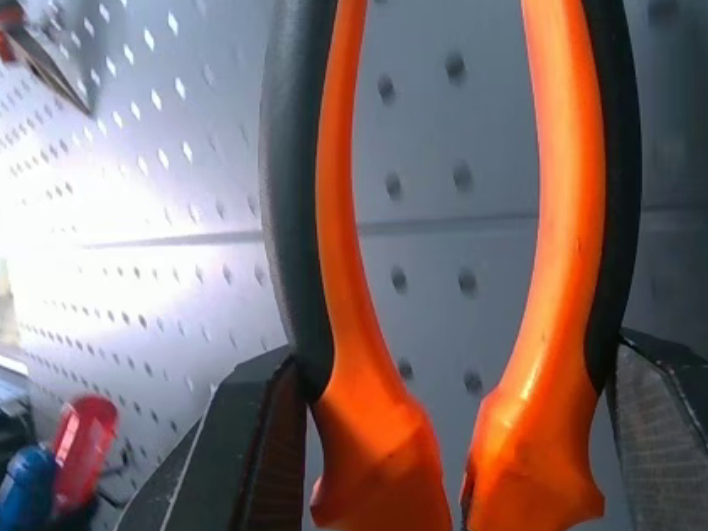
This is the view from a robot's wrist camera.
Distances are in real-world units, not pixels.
The direct distance between point column 455, row 353 and point column 159, row 284 works out to 18.0 centimetres.
The real-world distance between point column 550, row 408 and point column 688, row 208 is approximately 5.1 centimetres.
By my estimate, point column 688, row 208 is 11.1 centimetres from the camera.
Point column 324, row 42 has a depth from the camera of 8.2 centimetres.
Point column 159, row 284 lies at roughly 30.1 centimetres from the camera.
Between point column 282, row 304 and point column 455, row 353, the lens is nearest to point column 282, row 304.
Point column 550, row 408 has a depth from the camera of 8.3 centimetres.
